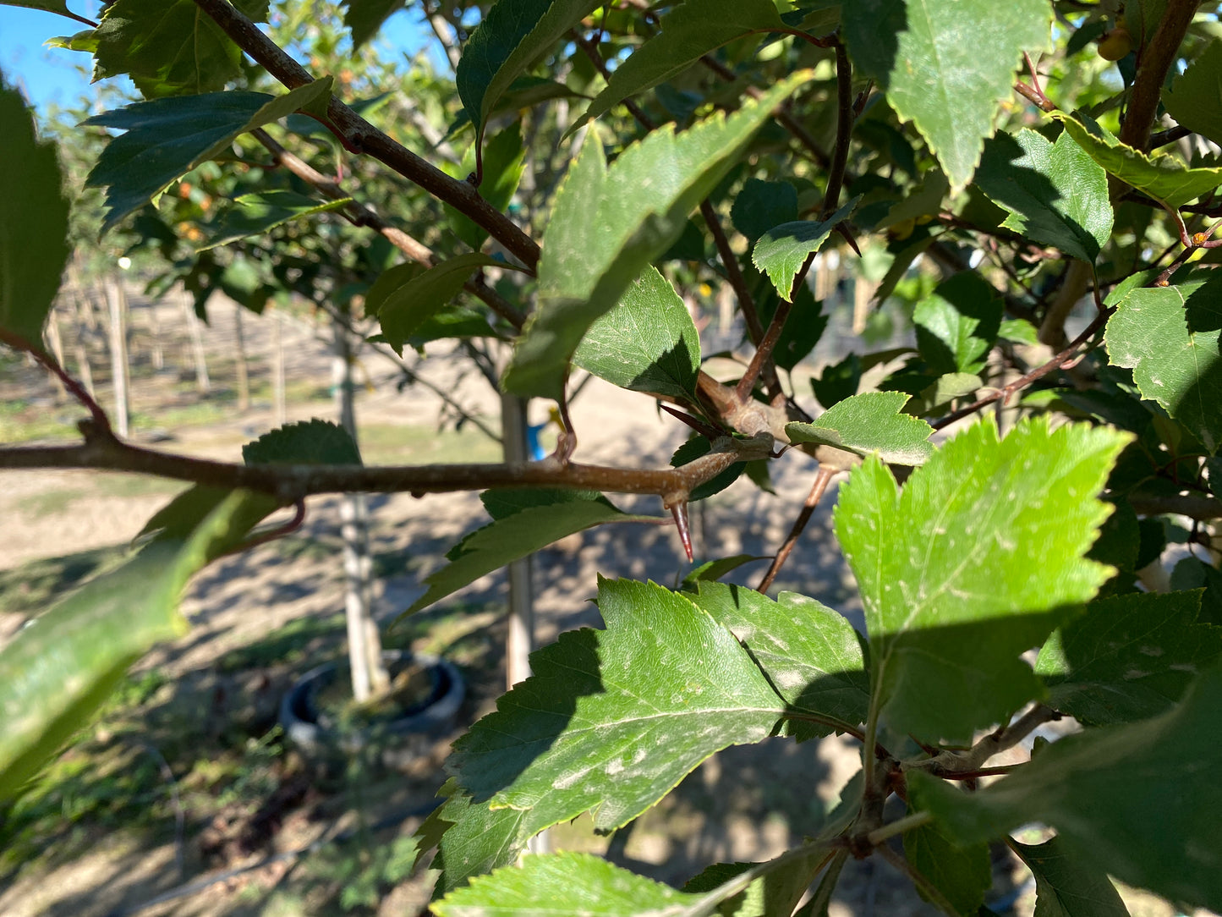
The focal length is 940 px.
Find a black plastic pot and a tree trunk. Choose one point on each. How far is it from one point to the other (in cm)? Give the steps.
Black plastic pot: at (380, 733), depth: about 217.8 cm
Tree trunk: at (357, 549), depth: about 224.6 cm
Difference across the image: about 42.9 cm
Depth difference = 224.6 - 217.8 = 6.8 cm
Total distance = sqrt(difference across the image^2 + depth difference^2) = sqrt(42.9^2 + 6.8^2) = 43.4 cm
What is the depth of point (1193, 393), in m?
0.58
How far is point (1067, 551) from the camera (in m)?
0.45
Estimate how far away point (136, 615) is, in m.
0.41
